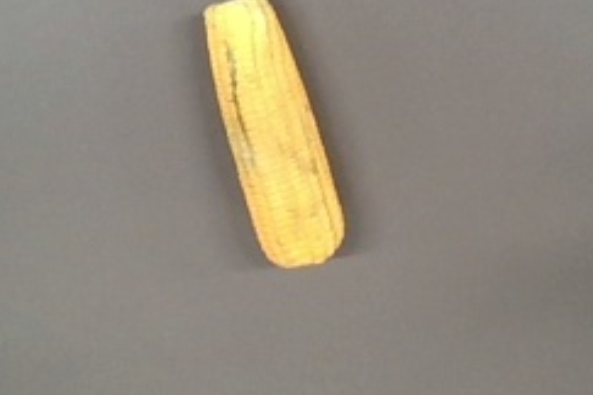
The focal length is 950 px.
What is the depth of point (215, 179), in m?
0.560
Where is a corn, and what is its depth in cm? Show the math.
Pixel: (274, 130)
Opposite edges: (227, 145), (316, 119)
Size in pixels = √((316 - 227)² + (145 - 119)²) = 93 px
Real size ≈ 5.1 cm
Distance = focal length × real size / size in pixels = 950 × 5.1 / 93 = 52.1 cm
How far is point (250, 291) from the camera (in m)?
0.570
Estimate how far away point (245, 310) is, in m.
0.572
